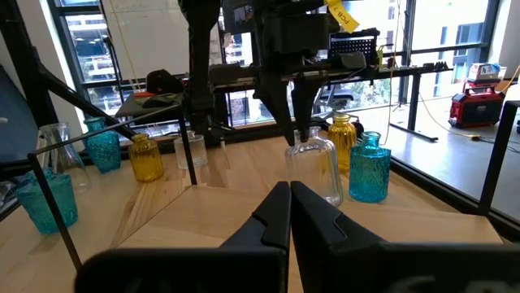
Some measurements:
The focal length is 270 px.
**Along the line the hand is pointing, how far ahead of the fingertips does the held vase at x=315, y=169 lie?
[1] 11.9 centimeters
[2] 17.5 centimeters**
2

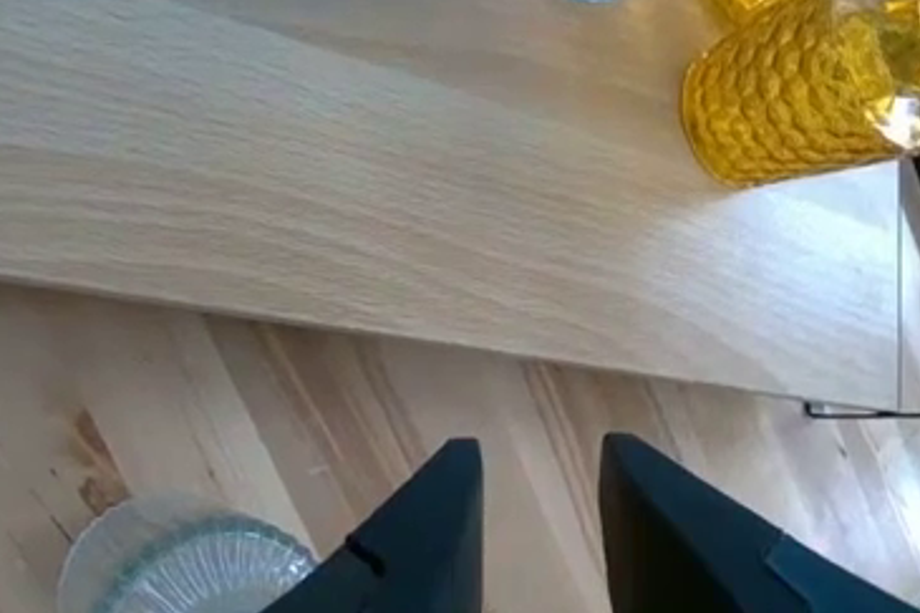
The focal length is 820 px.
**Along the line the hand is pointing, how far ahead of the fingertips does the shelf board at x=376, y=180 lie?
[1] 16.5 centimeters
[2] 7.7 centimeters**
1

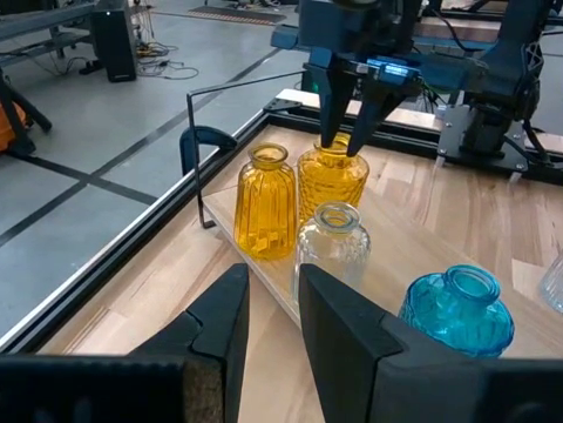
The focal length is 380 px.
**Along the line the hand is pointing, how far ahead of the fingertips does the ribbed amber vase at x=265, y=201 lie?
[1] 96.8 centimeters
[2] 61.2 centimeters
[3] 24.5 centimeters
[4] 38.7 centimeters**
3

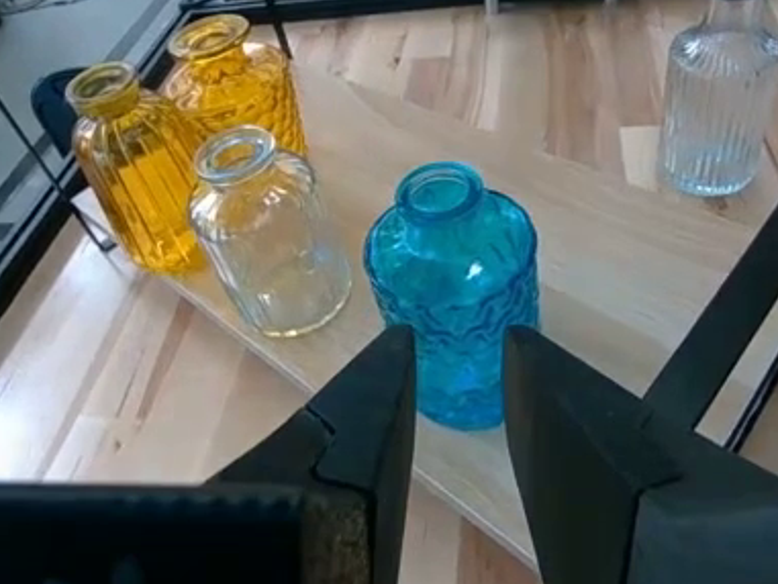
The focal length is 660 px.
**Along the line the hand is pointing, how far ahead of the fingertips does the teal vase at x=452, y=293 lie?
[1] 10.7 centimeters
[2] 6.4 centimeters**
1

